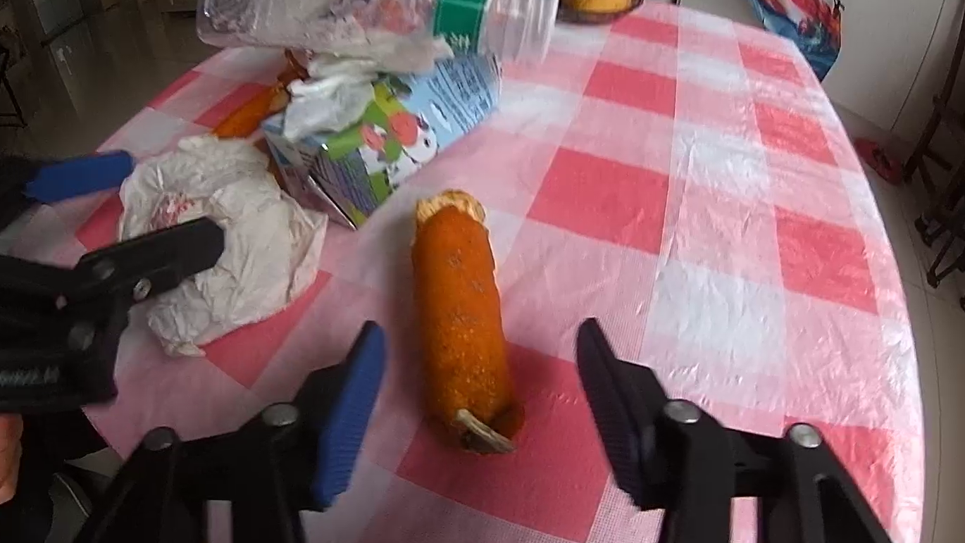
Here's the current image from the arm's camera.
Express, in the camera's frame, the shift needed to bring the gnawed corn cob at pixel (459, 315) to the location of the milk carton at pixel (382, 131): left/right, up/down, forward/back.
=> 3.4cm to the left, 6.5cm up, 4.3cm forward
Is the gnawed corn cob over 5cm wide? Yes or no?
=> no
